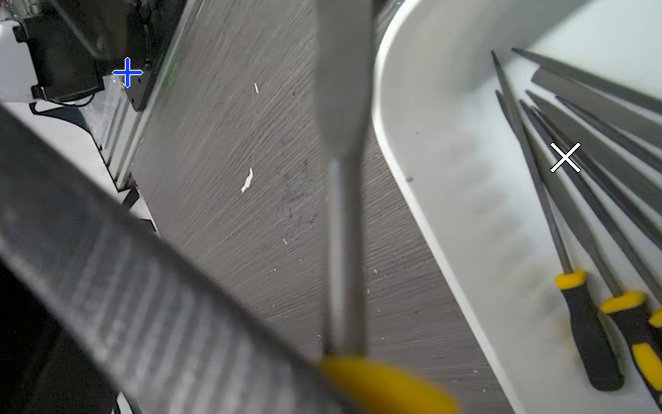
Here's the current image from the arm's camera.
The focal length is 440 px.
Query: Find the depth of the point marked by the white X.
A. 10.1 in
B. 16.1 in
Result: A
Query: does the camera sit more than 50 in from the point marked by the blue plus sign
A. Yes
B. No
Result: B
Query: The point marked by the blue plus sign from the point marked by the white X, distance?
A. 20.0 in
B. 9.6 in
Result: A
